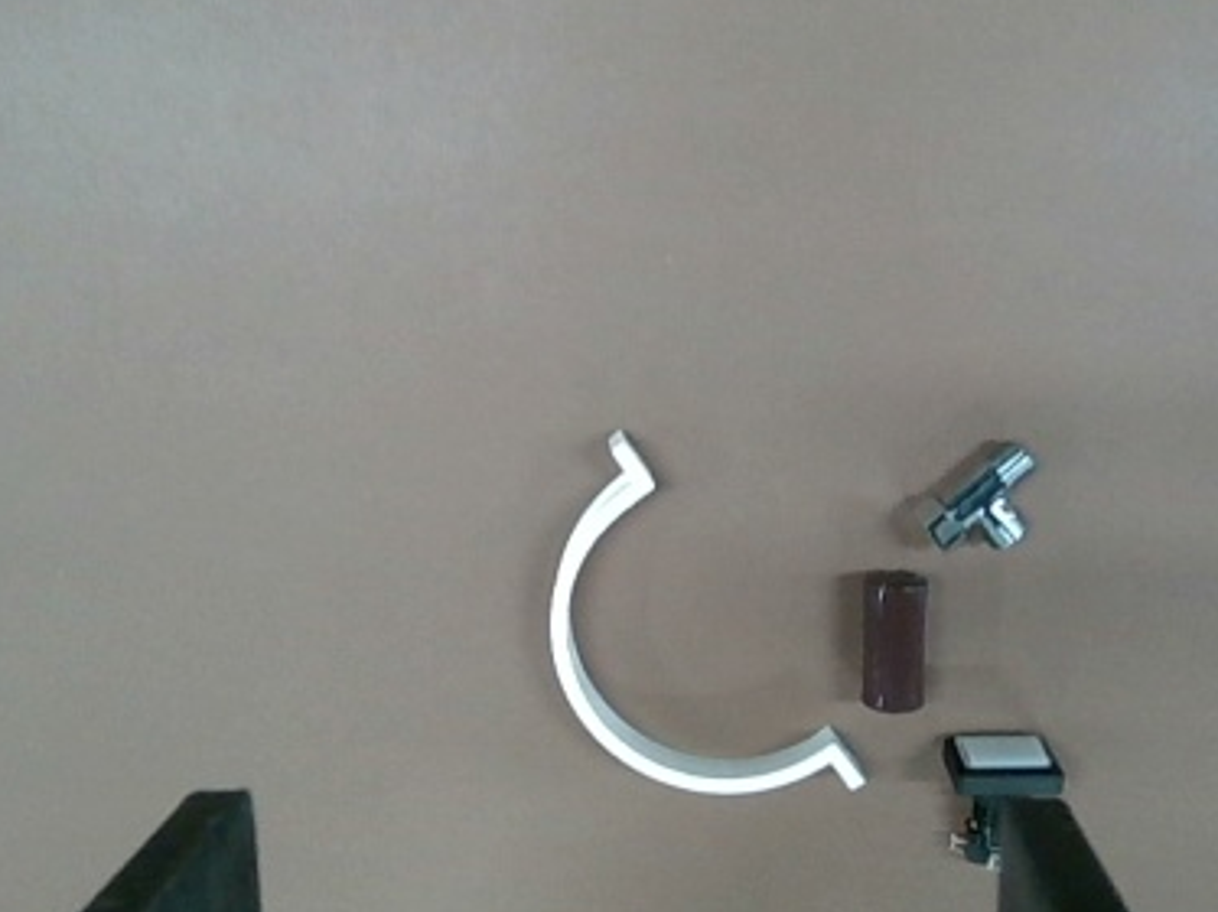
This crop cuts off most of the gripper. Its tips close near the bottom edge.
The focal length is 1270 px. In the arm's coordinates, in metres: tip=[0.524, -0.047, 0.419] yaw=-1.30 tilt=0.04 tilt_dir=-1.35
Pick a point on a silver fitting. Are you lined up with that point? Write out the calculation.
Silver fitting: pixel (975, 509)
Spot straight below the gripper: (649, 445)
Gap right in the image ≈ 0.148 m
Gap up in the image ≈ -0.032 m
Image right, in the arm's axes = (cos(yaw), sin(yaw)) = (cos(-1.30), sin(-1.30)) = (0.267, -0.964)
Image up, in the arm's axes = (-sin(yaw), cos(yaw)) = (0.964, 0.267)
Move = gap right × image right + gap up × image up = 0.148 × (0.267, -0.964) + (-0.032) × (0.964, 0.267) = (0.009, -0.151) m
Target = tip + move = (0.524, -0.047) + (0.009, -0.151) = (0.533, -0.198) m
Length of the move = √(0.009² + (-0.151)²) = 0.151 m
Lined up (within 0.02 m)? 0.151 ≥ 0.02, so no
